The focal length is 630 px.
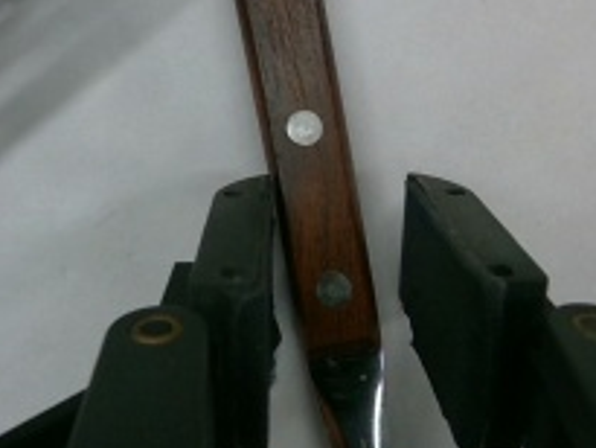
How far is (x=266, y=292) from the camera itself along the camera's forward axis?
2.77 inches

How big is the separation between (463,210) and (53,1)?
0.084 m

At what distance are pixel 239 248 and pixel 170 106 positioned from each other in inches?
1.85

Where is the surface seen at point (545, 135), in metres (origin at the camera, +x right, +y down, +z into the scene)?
(0.045, -0.016, 0.114)

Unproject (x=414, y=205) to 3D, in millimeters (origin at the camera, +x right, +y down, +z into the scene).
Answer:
(16, -3, 90)

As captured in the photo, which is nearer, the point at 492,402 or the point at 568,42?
the point at 492,402

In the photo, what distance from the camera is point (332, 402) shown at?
0.345 ft

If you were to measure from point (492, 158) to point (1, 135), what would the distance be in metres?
0.089

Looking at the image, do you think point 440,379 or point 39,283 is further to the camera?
point 39,283

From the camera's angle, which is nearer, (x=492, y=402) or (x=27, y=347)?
(x=492, y=402)

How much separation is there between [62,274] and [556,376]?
0.272 feet

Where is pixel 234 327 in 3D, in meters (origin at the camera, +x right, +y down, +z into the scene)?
(-0.007, 0.011, 0.068)

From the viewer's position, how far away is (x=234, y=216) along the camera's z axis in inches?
3.33

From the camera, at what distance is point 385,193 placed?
0.372 ft

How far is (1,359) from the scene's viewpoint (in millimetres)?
111

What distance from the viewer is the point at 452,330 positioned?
0.080 metres

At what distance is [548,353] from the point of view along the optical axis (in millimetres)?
67

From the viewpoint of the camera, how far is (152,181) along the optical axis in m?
0.113

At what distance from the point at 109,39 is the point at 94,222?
34mm

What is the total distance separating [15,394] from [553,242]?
98mm

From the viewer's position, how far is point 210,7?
0.378ft
